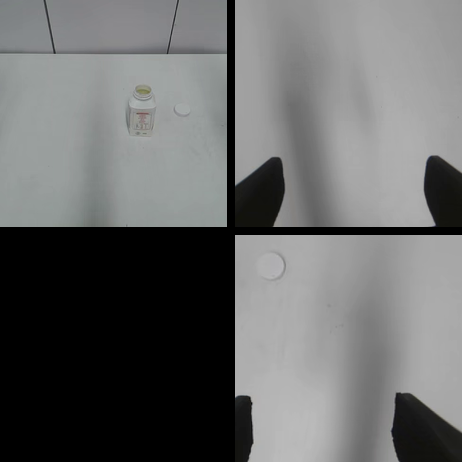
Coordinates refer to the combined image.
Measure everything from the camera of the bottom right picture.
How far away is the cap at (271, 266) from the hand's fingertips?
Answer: I estimate 32.9cm.
